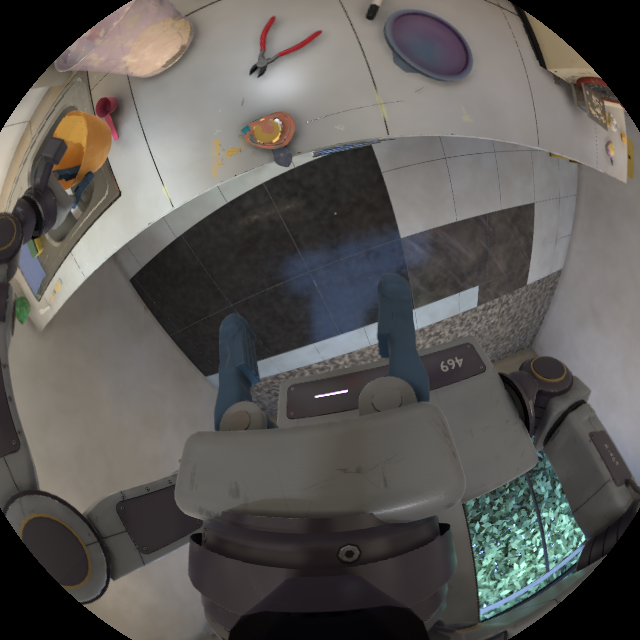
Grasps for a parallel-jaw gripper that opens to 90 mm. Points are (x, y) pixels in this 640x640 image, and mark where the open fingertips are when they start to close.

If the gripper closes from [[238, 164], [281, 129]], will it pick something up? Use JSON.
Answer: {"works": false, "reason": "finger_hits_object"}

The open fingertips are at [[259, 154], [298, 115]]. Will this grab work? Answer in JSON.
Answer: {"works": true}

